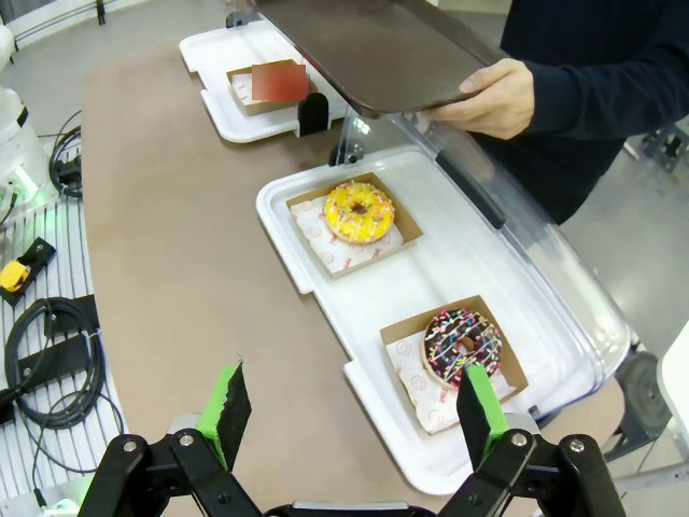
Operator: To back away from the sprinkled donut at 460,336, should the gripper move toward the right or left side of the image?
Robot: left
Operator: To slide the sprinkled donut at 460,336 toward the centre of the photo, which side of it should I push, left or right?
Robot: right
